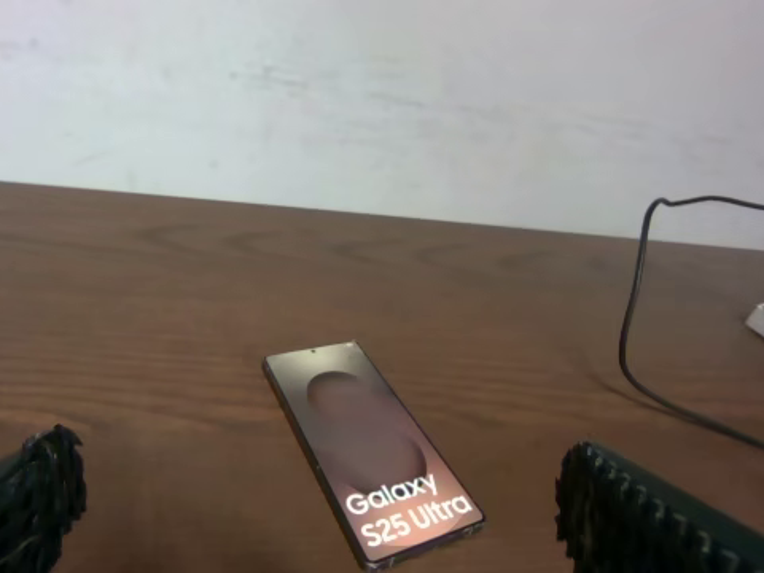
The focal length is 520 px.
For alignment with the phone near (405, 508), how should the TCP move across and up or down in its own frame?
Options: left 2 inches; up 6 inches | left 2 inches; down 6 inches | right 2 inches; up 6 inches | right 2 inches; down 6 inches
right 2 inches; down 6 inches
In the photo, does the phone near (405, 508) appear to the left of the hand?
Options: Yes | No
No
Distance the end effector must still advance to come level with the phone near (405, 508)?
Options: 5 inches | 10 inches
5 inches
